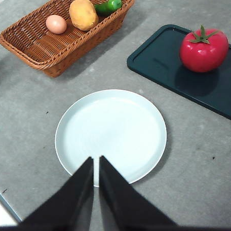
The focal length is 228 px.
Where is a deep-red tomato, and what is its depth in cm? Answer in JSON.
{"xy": [203, 50], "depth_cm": 39.0}
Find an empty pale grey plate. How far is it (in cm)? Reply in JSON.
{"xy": [81, 119], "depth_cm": 42.2}
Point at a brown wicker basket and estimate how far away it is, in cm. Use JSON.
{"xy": [26, 41], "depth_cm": 57.2}
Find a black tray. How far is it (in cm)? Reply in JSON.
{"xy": [167, 58], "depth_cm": 47.5}
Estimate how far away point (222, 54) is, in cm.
39.5
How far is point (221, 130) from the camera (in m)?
0.368
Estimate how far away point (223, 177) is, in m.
0.326
